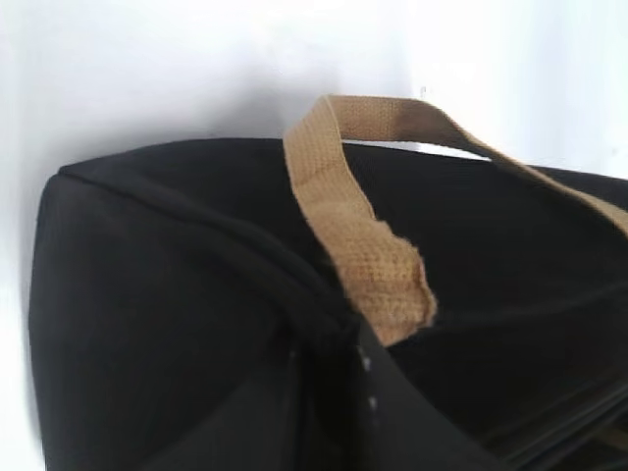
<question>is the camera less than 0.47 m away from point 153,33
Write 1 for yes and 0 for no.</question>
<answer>1</answer>
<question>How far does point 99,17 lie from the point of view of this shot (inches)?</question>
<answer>8.9 in.</answer>
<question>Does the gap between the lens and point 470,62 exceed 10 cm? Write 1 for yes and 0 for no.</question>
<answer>1</answer>
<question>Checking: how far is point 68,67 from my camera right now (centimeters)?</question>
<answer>22.1 cm.</answer>
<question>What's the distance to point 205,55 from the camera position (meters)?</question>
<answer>0.250 m.</answer>
